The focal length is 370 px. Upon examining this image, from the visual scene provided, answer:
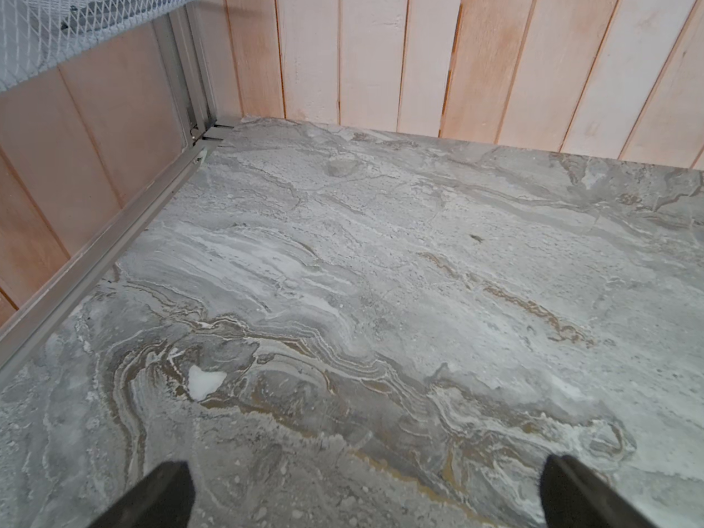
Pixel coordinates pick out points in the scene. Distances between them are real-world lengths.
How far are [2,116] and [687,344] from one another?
46.5 cm

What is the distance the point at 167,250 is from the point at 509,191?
276 mm

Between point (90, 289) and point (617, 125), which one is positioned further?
point (617, 125)

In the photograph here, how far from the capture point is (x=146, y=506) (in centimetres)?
8.1

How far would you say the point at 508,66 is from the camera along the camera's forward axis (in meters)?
0.359

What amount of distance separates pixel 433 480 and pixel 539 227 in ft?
0.663

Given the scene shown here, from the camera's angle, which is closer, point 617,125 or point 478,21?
point 478,21

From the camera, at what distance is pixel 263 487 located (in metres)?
0.168

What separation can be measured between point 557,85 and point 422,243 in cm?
23.3

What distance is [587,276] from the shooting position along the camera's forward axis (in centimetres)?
25.5

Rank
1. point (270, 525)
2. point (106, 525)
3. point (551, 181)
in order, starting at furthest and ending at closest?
point (551, 181) > point (270, 525) > point (106, 525)

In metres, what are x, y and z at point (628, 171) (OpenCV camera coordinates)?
(0.266, -0.083, 0.346)

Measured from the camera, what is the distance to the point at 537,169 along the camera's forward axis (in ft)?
1.128

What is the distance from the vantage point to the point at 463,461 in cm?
17.5

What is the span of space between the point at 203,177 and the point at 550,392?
29.8 cm

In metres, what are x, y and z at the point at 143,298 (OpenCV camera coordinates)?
(-0.129, 0.020, 0.237)

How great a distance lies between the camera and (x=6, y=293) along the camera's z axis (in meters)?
0.273

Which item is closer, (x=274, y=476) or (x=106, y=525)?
(x=106, y=525)

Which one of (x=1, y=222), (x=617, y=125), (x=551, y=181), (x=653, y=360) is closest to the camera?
(x=653, y=360)

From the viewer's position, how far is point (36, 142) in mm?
285

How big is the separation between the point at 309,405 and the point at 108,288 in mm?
152

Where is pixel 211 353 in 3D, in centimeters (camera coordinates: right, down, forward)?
(-7.8, 4.6, 21.2)

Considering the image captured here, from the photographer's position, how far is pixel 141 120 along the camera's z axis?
0.370 meters
